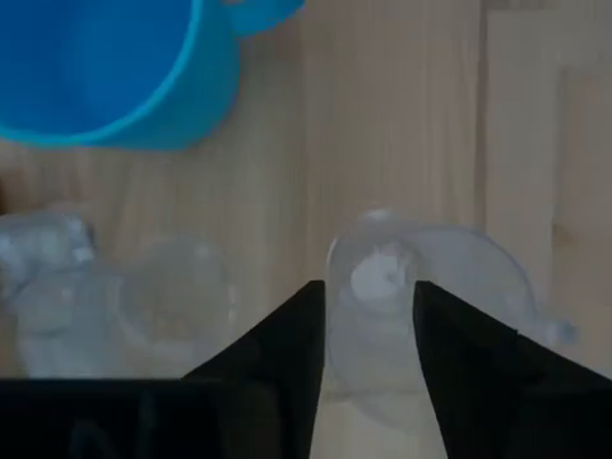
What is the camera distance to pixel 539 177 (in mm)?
256

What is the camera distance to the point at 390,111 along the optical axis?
251 mm

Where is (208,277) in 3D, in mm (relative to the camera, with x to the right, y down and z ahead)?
(-61, 30, 266)

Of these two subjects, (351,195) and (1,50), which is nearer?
(1,50)

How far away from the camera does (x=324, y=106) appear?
9.88 inches

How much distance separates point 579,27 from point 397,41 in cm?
11.7

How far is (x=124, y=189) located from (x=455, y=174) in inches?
8.09

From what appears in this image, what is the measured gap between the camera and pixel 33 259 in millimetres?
247

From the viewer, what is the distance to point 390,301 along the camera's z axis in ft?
0.878

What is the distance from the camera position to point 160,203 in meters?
0.260

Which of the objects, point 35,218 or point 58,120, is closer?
point 58,120

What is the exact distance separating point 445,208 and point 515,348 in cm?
20.4

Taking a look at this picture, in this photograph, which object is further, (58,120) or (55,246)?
(55,246)

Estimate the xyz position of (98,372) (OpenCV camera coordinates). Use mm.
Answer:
(-125, 87, 257)

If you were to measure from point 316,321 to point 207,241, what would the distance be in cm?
19.0

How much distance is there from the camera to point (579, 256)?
0.864 feet

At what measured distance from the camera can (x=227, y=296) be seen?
10.53 inches

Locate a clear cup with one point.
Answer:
(378, 278)
